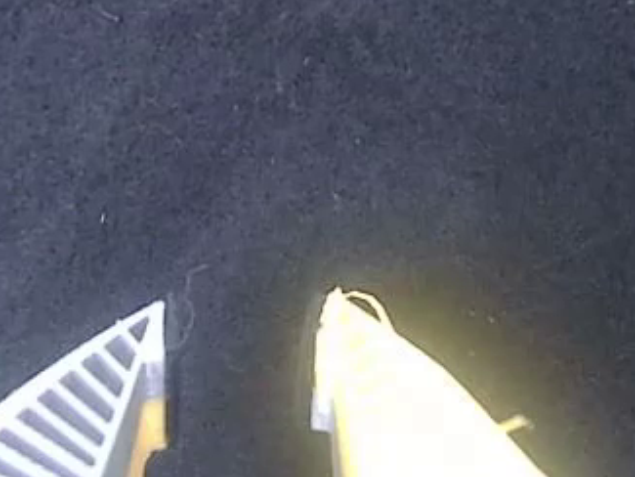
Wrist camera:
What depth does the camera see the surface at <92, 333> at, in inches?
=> 6.0
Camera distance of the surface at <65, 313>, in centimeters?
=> 15.2
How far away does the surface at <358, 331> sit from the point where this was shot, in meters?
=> 0.127
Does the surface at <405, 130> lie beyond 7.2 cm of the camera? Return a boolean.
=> true
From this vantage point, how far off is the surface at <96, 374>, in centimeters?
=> 11.7
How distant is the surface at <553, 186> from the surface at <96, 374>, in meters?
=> 0.094
